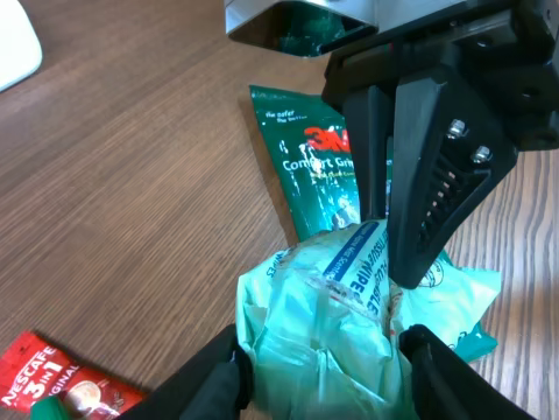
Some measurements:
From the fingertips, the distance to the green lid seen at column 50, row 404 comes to 16.8cm.
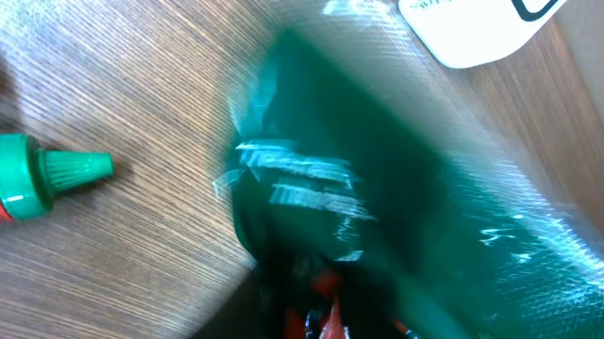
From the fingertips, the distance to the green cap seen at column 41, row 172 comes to 13.4cm.
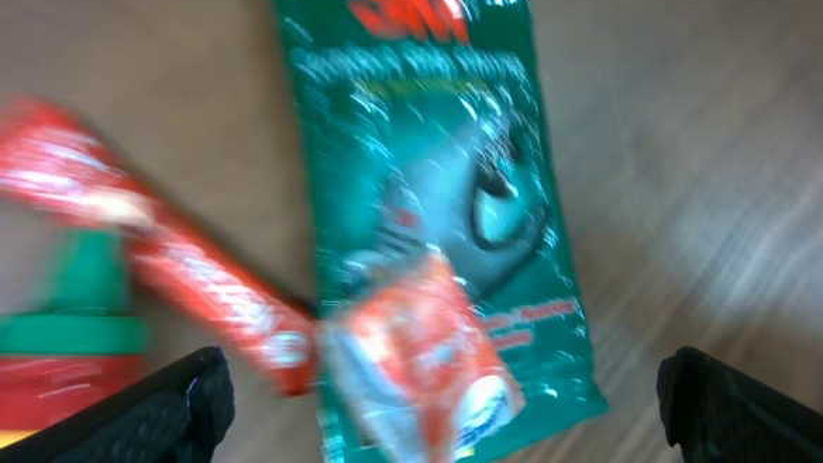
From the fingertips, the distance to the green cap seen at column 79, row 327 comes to 12.6cm.
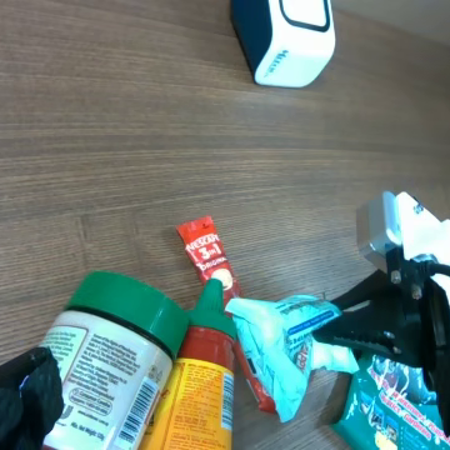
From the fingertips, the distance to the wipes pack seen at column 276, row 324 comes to 17.9cm.
